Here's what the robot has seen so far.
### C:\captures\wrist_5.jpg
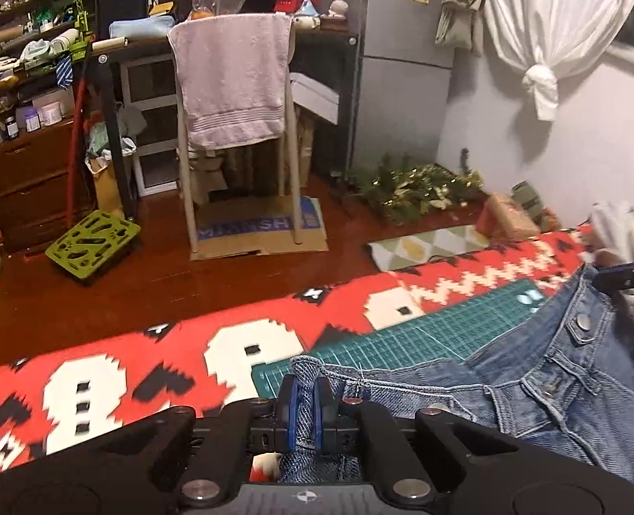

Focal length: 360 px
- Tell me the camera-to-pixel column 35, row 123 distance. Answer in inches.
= 39.9
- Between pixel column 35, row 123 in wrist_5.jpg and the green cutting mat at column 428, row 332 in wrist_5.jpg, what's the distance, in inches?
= 59.9
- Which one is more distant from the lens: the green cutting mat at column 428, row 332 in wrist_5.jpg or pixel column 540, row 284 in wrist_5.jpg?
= pixel column 540, row 284 in wrist_5.jpg
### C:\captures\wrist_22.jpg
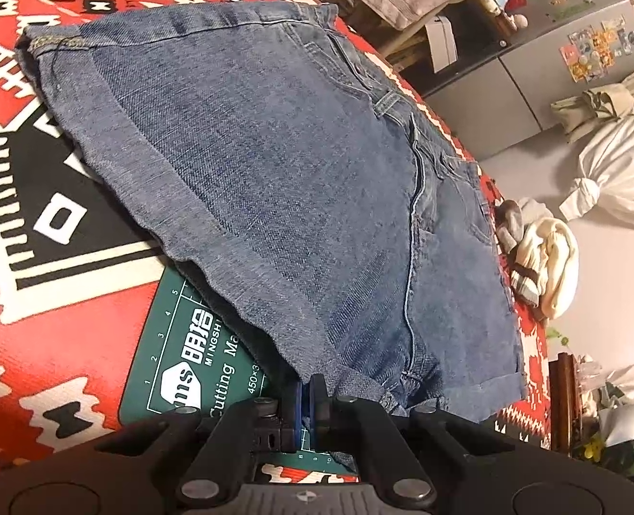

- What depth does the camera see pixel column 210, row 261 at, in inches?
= 6.1
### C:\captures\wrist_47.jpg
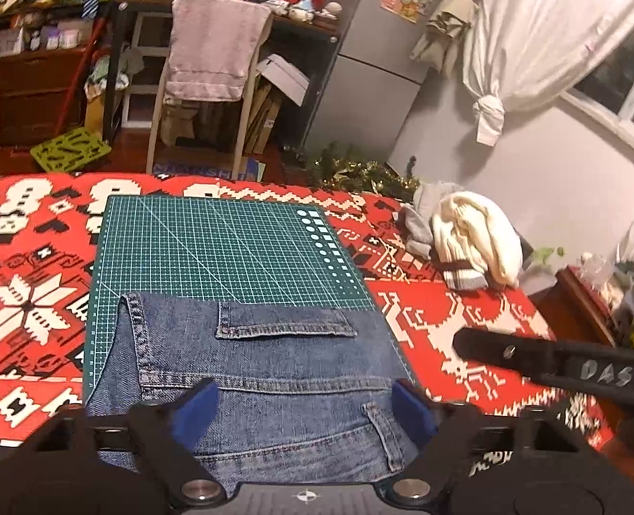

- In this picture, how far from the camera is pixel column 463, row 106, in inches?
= 60.6
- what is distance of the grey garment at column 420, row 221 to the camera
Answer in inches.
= 20.3
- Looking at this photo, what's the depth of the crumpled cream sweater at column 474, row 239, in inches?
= 19.0
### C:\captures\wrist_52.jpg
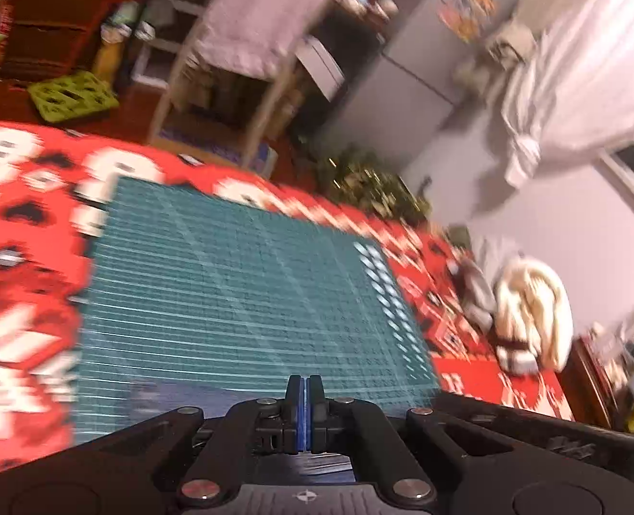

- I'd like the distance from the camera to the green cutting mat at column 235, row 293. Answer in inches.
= 10.3
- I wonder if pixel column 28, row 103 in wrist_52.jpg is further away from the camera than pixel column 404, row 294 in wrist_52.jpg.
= yes
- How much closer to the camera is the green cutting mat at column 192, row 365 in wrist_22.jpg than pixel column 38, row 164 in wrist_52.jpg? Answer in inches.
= 3.8
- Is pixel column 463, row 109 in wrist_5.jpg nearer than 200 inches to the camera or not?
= yes
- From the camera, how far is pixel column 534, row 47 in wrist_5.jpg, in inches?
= 40.0
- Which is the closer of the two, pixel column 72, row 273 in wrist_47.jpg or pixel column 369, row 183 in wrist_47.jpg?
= pixel column 72, row 273 in wrist_47.jpg
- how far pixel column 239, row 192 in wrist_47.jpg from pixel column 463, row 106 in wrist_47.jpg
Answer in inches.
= 57.9
